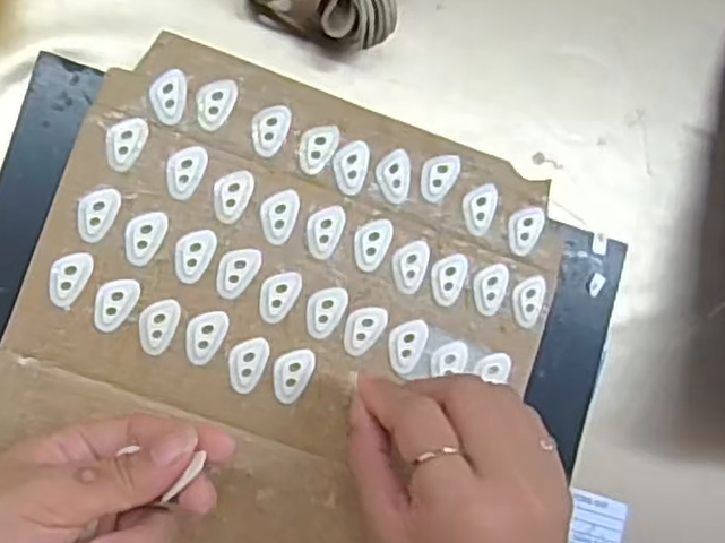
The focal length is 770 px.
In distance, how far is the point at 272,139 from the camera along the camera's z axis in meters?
0.36

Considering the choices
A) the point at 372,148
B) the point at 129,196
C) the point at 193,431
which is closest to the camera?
the point at 193,431

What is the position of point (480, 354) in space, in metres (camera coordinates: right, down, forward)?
(0.053, 0.039, 0.382)

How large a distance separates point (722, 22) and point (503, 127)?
141 mm

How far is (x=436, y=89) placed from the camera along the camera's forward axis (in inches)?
16.24

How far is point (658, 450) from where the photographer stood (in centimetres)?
44.3

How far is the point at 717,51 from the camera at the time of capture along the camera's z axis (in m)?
0.46

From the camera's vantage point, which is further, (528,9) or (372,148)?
(528,9)

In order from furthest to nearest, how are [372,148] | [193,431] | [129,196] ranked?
[372,148] → [129,196] → [193,431]

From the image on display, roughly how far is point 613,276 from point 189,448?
237 mm

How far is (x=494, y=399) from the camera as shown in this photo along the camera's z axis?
1.014ft

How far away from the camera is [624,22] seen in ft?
1.48

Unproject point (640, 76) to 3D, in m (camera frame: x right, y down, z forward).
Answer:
(0.146, -0.106, 0.450)

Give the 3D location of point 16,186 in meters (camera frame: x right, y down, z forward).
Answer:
(-0.155, -0.039, 0.323)

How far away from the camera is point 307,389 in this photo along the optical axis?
1.173 feet

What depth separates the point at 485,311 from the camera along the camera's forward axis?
38.5 centimetres

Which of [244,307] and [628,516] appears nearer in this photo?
[244,307]

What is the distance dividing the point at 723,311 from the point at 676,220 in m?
0.05

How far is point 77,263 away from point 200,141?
0.08 m

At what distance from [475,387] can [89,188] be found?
0.18 meters

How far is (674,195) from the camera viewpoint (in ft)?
1.48

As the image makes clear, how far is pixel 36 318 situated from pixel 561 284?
0.830 ft

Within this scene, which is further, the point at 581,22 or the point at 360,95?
the point at 581,22
